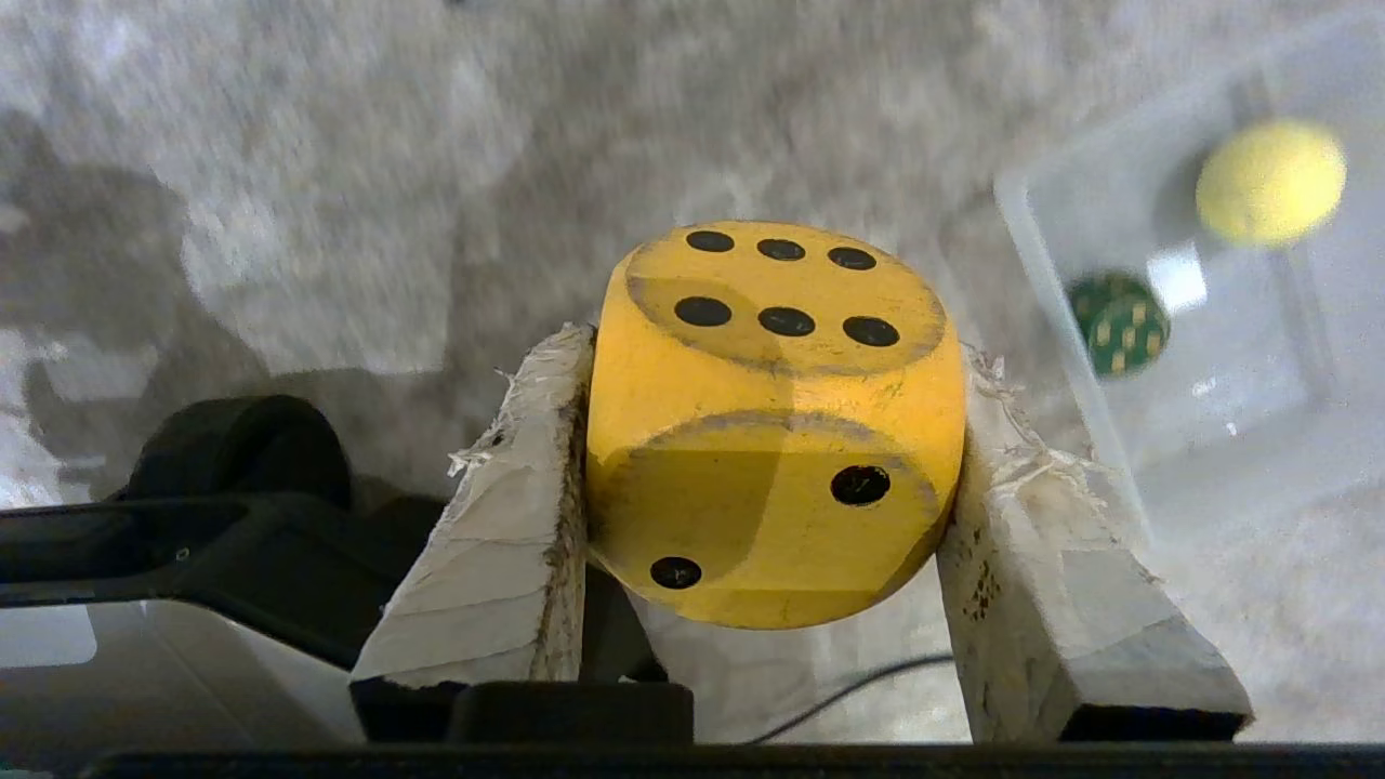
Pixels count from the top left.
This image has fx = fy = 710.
Q: Could a parallel gripper set to 3 cm close around the dark green die?
A: No.
Q: What's the length of the vector from the tennis ball to the dark green die (centimetres)? Answer in a sentence.
A: Measured point to point, the tennis ball and the dark green die are 10.1 cm apart.
